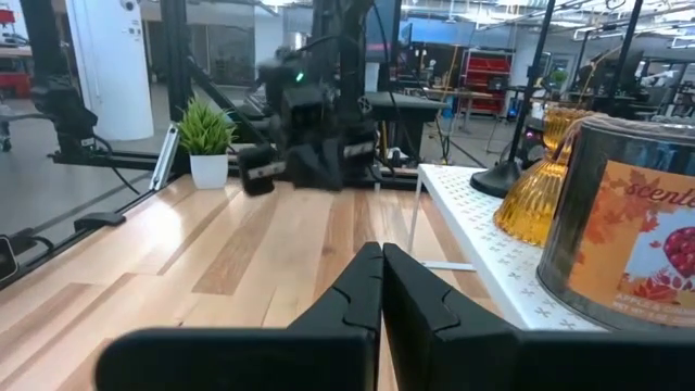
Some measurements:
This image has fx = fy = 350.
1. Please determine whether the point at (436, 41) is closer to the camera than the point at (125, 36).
no
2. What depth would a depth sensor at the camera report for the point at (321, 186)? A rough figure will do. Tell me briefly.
0.42m from the camera.
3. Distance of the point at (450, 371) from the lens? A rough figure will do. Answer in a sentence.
It's roughly 0.05m from the lens.
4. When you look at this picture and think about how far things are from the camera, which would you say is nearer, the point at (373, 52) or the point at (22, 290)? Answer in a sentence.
The point at (22, 290) is closer to the camera.
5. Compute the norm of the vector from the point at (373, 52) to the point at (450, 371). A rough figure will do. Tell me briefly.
Just about 1.09m.
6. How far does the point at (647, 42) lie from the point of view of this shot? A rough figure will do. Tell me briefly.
About 3.34m from the camera.
